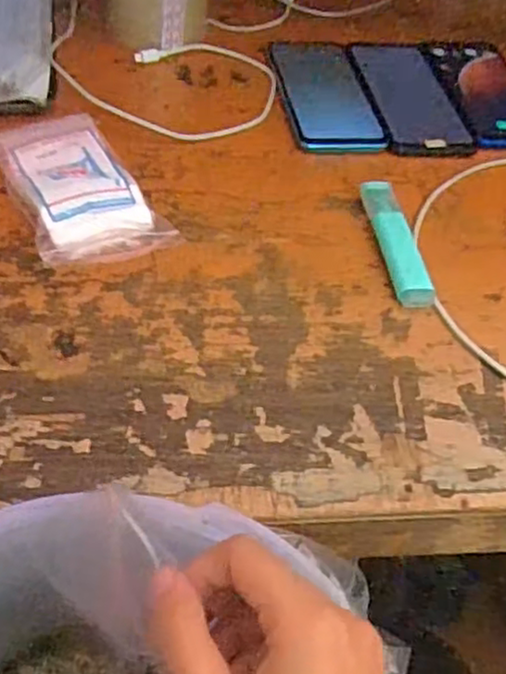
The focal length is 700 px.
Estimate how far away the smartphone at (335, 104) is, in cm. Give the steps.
Edges: (269, 45), (386, 148)
True size across the line of sight: about 13.7 cm
Apparent size = sqrt((386 - 269)^2 + (148 - 45)^2) = 156 px
Distance from the camera = focal length * true size / apparent size = 700 * 13.7 / 156 = 61.5 cm
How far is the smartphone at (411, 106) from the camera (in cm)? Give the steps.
Edges: (350, 46), (473, 151)
True size across the line of sight: about 14.4 cm
Apparent size = sqrt((473 - 350)^2 + (151 - 46)^2) = 162 px
Distance from the camera = focal length * true size / apparent size = 700 * 14.4 / 162 = 62.2 cm
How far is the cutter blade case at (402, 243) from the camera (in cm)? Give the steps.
Edges: (373, 181), (420, 307)
True size across the line of sight: about 9.5 cm
Apparent size = sqrt((420 - 373)^2 + (307 - 181)^2) = 134 px
Distance from the camera = focal length * true size / apparent size = 700 * 9.5 / 134 = 49.6 cm
